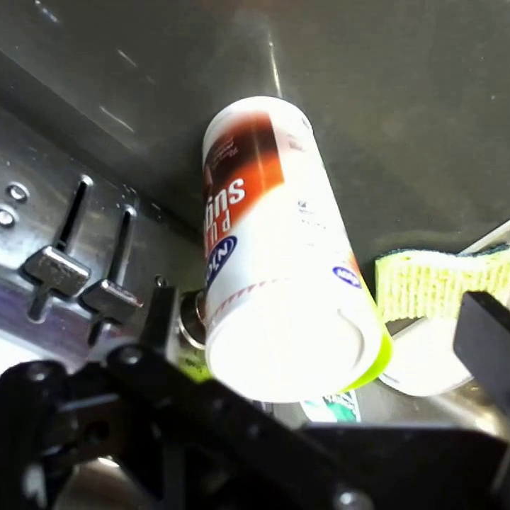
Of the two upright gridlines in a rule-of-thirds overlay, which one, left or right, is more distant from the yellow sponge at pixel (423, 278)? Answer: left
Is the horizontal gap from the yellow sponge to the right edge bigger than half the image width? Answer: no
